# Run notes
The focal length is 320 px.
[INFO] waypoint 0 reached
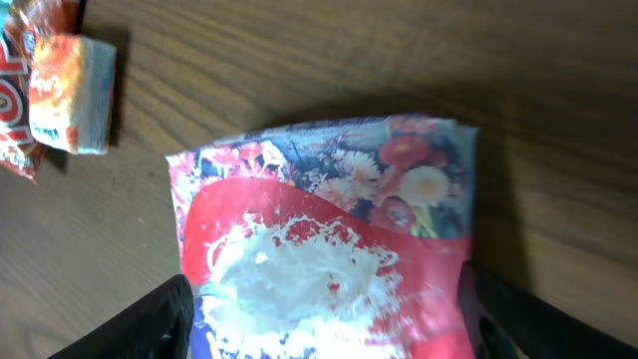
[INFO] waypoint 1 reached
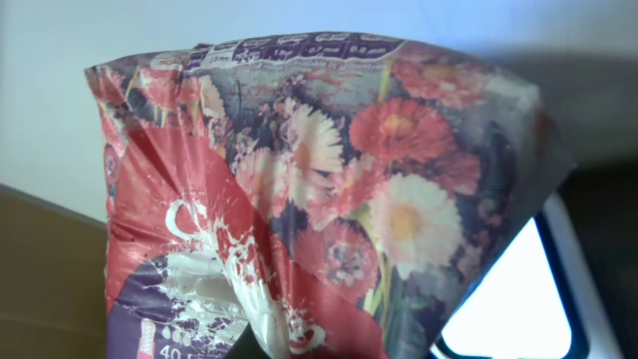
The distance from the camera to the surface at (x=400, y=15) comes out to 0.17 metres.
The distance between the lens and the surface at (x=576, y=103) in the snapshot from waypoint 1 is 0.19 metres.
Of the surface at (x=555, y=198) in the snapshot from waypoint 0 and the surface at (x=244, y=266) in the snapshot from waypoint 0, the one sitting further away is the surface at (x=555, y=198) in the snapshot from waypoint 0.
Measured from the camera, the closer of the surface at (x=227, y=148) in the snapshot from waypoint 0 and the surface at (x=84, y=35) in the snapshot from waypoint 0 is the surface at (x=227, y=148) in the snapshot from waypoint 0.
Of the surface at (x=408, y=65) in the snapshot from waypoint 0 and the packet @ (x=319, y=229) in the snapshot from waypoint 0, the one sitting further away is the surface at (x=408, y=65) in the snapshot from waypoint 0.
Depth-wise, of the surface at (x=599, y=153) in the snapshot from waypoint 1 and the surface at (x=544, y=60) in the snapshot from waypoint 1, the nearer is the surface at (x=544, y=60) in the snapshot from waypoint 1.
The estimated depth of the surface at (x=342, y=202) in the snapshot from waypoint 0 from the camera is 0.11 metres.
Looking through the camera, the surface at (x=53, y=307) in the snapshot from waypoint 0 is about 0.27 metres away.
